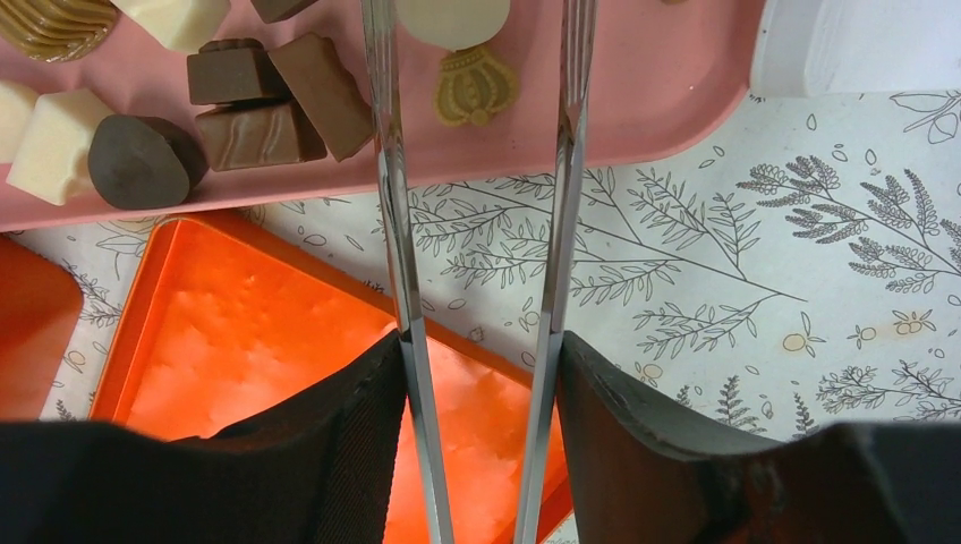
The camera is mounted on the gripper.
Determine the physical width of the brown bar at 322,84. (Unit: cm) roughly 1.8 centimeters
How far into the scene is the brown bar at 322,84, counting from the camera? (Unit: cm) roughly 14.3 centimeters
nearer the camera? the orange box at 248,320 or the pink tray the pink tray
